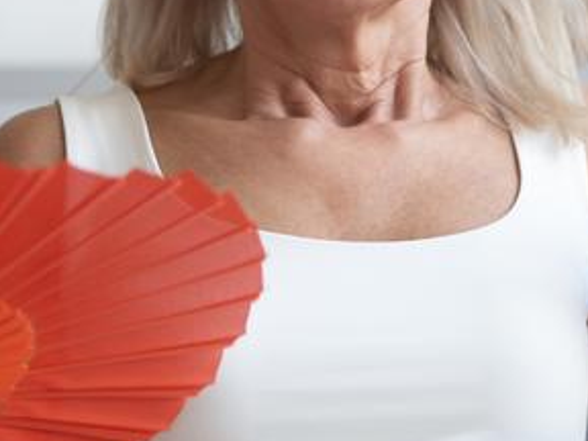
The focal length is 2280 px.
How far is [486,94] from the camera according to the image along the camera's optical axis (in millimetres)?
1876

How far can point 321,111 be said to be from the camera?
182cm

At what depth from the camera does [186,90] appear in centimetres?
185

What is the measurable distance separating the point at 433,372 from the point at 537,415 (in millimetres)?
85

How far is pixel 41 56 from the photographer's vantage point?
13.4 feet

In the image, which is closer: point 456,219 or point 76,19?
point 456,219

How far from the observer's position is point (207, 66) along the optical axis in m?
1.89

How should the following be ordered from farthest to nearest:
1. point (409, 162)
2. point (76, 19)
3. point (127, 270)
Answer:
point (76, 19) → point (409, 162) → point (127, 270)

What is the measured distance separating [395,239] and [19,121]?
1.00ft

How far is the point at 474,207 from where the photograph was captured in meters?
1.75

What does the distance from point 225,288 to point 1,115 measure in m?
2.71

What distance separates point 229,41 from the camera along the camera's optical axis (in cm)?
195

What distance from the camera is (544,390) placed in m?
1.69

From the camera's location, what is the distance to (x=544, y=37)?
1.93m

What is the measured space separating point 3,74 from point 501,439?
2206mm

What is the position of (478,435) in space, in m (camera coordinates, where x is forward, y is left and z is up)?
(1.67, -0.14, -0.16)

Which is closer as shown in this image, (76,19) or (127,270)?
(127,270)

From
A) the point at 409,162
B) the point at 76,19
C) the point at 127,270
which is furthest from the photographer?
the point at 76,19

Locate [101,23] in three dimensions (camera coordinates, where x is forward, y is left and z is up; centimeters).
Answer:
(201, 17, 17)

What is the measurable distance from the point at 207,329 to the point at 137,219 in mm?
99

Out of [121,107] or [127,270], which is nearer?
[127,270]

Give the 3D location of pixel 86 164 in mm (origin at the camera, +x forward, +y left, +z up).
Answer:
(1722, 157, 42)

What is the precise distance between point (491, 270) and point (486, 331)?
0.05 m
